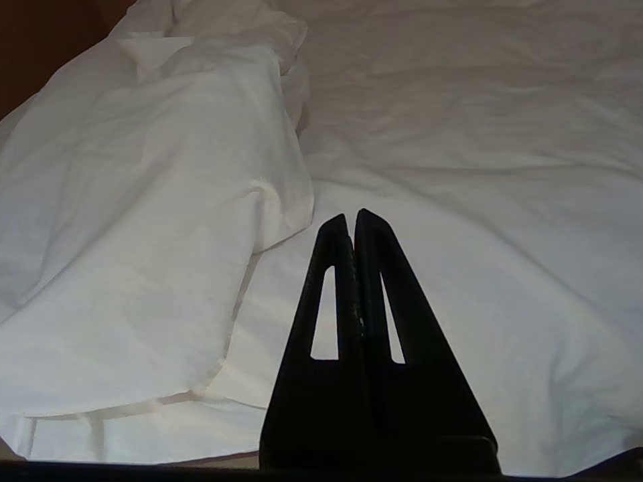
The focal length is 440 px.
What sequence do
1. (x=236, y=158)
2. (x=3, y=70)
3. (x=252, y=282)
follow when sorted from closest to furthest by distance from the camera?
(x=236, y=158) → (x=252, y=282) → (x=3, y=70)

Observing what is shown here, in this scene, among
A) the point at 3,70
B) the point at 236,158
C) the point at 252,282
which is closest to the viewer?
the point at 236,158

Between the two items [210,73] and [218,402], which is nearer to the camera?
[210,73]

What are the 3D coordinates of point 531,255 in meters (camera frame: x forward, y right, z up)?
(0.373, 0.181, -0.012)

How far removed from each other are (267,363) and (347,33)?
612mm

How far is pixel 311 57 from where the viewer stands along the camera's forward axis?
697 mm

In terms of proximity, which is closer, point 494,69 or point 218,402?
point 218,402

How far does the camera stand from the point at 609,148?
1.472 feet

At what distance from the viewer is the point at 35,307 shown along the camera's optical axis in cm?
33.6

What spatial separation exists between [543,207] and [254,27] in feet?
1.20

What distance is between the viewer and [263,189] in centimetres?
35.0

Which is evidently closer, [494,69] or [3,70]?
[494,69]

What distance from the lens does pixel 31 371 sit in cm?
34.7

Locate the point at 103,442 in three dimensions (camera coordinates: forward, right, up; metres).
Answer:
(0.438, -0.224, -0.207)

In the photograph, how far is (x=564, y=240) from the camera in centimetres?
37.8

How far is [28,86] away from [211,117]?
1497 millimetres

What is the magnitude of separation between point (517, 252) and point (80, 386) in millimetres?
385

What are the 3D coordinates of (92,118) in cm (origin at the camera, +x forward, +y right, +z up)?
(41.4, -22.0, 11.8)

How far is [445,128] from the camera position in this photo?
492mm

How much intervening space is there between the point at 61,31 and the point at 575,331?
195.5 centimetres

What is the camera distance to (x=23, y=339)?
0.34 m

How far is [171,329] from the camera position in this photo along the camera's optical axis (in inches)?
13.94

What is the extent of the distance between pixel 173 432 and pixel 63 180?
26.9 cm
